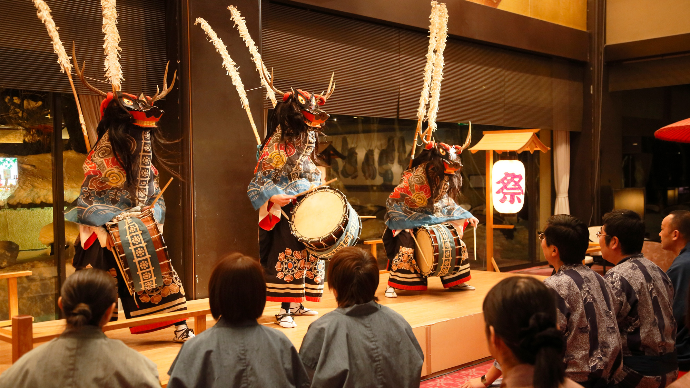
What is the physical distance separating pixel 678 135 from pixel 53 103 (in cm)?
452

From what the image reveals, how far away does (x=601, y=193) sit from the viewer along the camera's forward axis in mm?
7945

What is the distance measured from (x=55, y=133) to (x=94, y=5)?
963mm

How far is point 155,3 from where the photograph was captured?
4332 mm

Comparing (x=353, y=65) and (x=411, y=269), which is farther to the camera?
(x=353, y=65)

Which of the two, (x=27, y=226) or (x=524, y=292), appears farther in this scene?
(x=27, y=226)

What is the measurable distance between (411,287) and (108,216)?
2.39 meters

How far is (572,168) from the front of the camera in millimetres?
8141

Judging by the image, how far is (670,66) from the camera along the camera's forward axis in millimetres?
7359

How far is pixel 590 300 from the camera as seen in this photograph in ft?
7.08

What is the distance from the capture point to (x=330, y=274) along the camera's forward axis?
1.90 meters

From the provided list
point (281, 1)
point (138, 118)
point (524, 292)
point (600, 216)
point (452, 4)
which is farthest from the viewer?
point (600, 216)

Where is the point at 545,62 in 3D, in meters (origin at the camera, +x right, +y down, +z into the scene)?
(2.63, -1.72, 7.51)

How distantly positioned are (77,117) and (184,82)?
0.84 metres

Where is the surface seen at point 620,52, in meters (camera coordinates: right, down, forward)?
(3.69, -1.89, 7.66)

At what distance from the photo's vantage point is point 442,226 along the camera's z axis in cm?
448

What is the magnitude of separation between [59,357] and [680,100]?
8086mm

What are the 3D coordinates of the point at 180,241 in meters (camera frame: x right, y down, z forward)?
(-1.24, 0.36, 4.31)

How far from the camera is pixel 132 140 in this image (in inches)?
121

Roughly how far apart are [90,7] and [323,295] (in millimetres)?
2723

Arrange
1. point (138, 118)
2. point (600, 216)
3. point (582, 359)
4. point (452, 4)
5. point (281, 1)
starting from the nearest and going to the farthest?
point (582, 359)
point (138, 118)
point (281, 1)
point (452, 4)
point (600, 216)

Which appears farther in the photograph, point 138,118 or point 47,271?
point 47,271

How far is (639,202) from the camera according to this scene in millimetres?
7449
